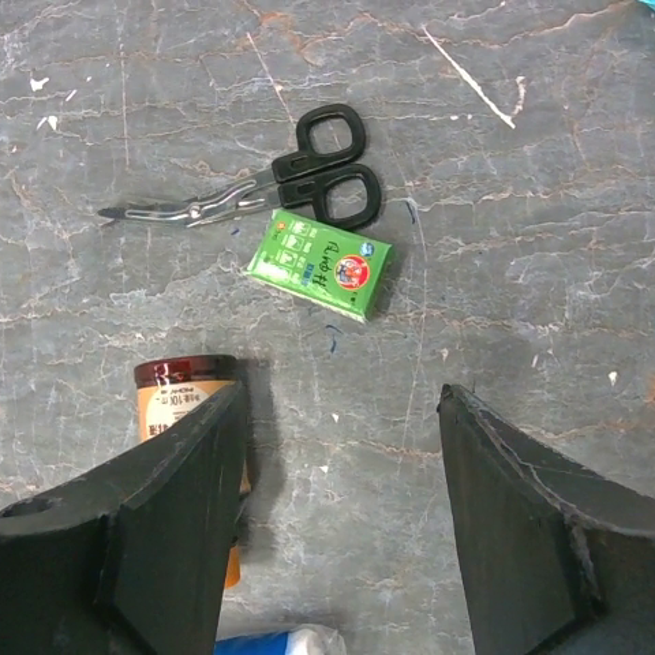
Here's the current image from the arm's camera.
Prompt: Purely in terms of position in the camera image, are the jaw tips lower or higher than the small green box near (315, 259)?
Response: Lower.

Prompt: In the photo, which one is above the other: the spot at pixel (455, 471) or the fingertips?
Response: The fingertips.

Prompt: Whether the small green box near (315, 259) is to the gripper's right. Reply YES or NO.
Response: NO.

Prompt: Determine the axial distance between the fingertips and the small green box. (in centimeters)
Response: 10.8

